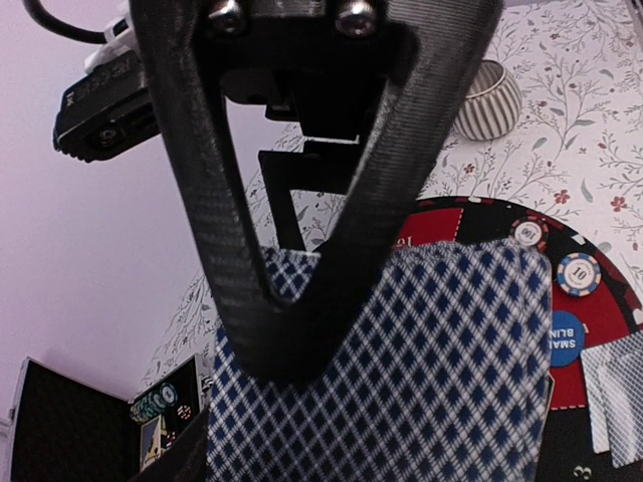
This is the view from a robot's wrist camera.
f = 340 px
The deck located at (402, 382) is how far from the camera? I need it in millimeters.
The distance from the camera to the deck located at (402, 382) is 55 millimeters.

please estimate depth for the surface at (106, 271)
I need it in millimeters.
The surface at (106, 271) sits 527 millimeters from the camera.

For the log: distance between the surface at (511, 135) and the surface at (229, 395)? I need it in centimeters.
The 3D distance between the surface at (511, 135) and the surface at (229, 395) comes to 42.7 centimeters.

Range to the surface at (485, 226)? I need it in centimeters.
The camera is separated from the surface at (485, 226) by 32.9 centimeters.

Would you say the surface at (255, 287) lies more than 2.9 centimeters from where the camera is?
yes

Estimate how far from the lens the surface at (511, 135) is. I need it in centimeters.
The distance between the lens and the surface at (511, 135) is 36.6 centimeters.

